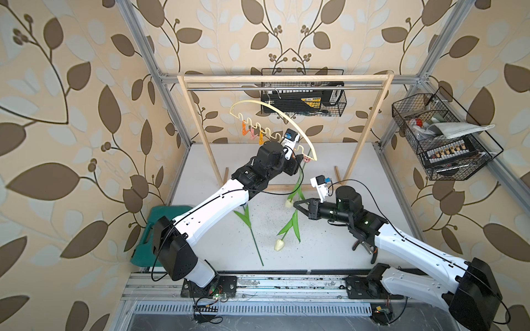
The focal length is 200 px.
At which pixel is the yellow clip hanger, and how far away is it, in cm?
(246, 123), 79.6 cm
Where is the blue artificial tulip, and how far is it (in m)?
(245, 216), 0.925 m
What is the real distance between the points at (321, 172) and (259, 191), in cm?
62.1
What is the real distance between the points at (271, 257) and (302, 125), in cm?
69.8
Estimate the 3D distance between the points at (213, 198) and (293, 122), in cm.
33.6
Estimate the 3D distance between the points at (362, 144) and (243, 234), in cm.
61.6
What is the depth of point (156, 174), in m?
0.956
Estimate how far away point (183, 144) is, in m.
1.233
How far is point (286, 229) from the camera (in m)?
0.731
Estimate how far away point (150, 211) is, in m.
0.900
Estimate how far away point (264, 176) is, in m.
0.563
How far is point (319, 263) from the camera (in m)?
0.813
